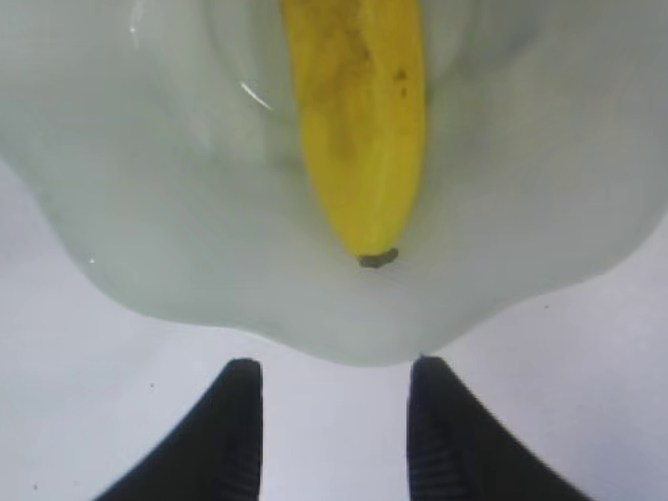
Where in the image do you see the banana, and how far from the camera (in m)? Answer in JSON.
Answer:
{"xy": [350, 91], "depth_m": 0.185}

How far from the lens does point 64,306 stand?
0.776ft

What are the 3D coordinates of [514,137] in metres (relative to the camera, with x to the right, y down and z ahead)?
(0.061, -0.038, 0.225)

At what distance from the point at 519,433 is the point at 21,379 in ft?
0.588

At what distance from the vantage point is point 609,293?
0.767ft

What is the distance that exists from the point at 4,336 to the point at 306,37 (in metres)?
0.151

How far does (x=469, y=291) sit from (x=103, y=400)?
0.447 ft

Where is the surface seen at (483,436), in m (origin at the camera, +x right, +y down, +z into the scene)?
(0.020, 0.025, 0.091)

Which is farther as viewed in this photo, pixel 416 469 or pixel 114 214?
pixel 114 214

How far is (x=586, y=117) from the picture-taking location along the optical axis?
0.224 metres

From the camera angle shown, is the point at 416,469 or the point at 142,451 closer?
the point at 416,469

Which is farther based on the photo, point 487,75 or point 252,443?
point 487,75

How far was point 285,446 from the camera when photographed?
0.800 ft

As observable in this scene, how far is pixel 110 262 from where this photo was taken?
9.20 inches

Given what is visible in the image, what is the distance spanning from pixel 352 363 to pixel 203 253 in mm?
66

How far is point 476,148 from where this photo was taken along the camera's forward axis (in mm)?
225

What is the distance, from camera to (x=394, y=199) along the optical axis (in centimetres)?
19.5

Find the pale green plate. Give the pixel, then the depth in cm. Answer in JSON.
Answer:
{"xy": [539, 199], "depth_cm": 22.9}

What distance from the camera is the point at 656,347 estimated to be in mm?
237
